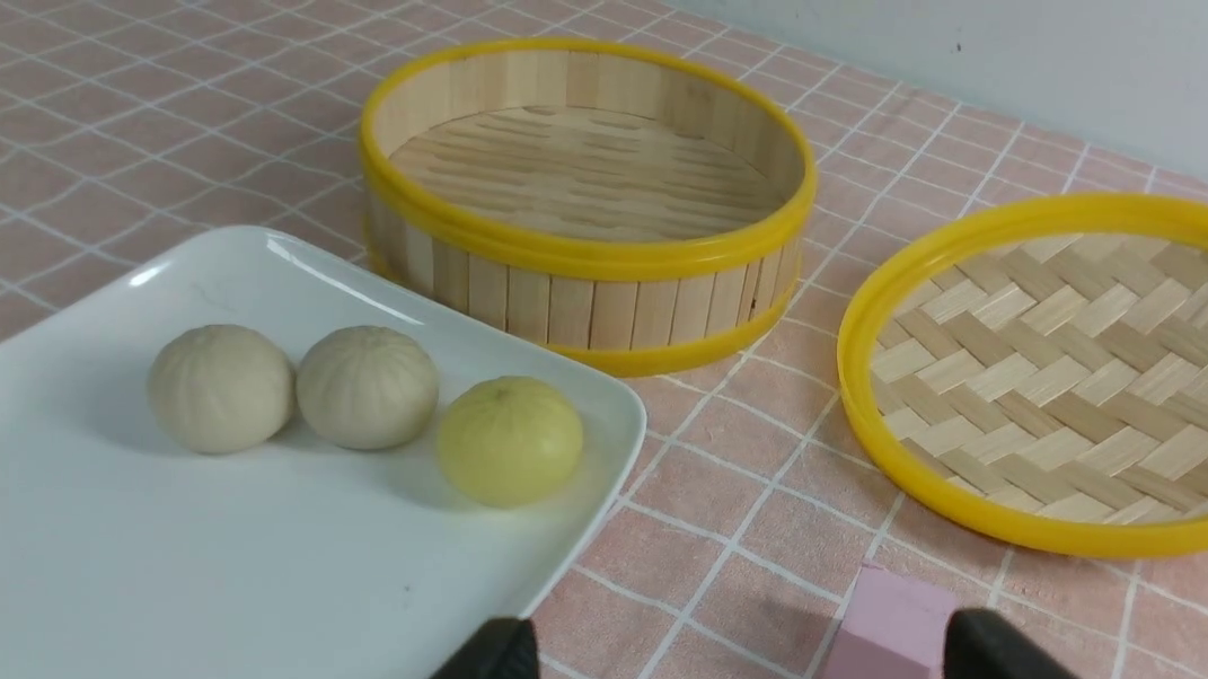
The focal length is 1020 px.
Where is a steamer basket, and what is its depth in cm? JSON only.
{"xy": [593, 176], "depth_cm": 55.8}
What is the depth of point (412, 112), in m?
0.542
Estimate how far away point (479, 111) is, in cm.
58.1
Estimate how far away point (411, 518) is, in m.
0.380
